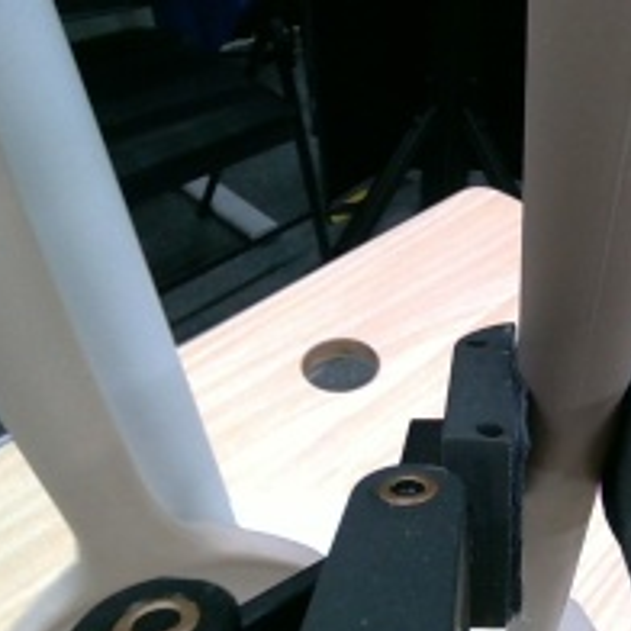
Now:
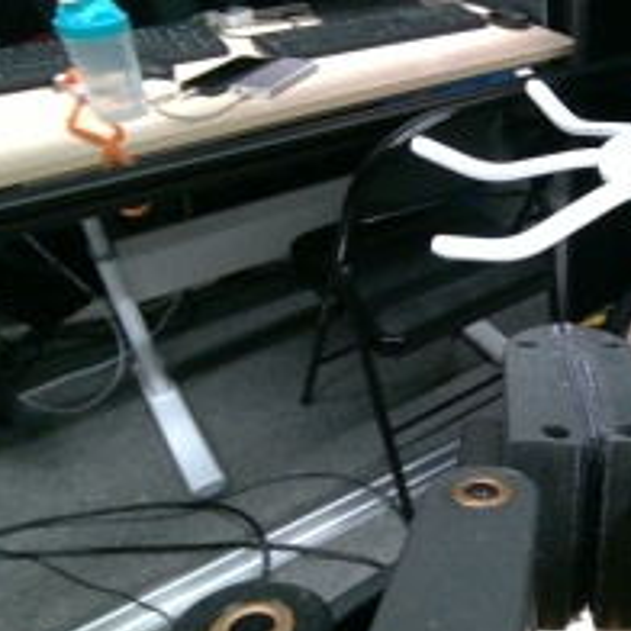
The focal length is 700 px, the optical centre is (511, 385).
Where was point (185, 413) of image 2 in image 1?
out of view
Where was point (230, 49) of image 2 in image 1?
out of view
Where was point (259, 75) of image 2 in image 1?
out of view
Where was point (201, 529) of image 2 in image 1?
out of view
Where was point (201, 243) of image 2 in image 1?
out of view
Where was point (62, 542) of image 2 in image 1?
out of view
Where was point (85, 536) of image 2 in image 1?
out of view
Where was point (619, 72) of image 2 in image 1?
out of view
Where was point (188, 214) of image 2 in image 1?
out of view
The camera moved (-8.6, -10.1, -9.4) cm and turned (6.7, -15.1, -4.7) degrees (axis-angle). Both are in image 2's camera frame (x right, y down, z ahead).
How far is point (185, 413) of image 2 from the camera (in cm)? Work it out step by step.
In image 1: out of view, so can't triangulate
Estimated depth: about 156.6 cm
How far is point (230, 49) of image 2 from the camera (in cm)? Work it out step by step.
In image 1: out of view, so can't triangulate
Estimated depth: about 124.6 cm
